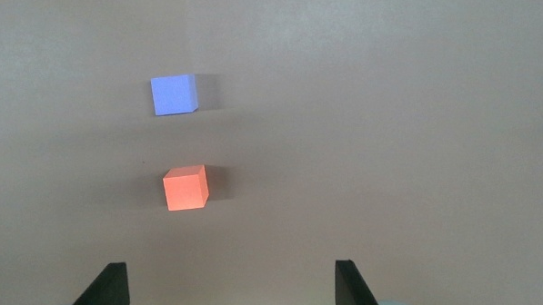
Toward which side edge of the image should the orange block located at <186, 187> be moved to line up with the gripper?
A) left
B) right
B)
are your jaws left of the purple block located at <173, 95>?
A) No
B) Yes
A)
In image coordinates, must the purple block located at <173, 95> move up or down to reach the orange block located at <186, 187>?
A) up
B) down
B)
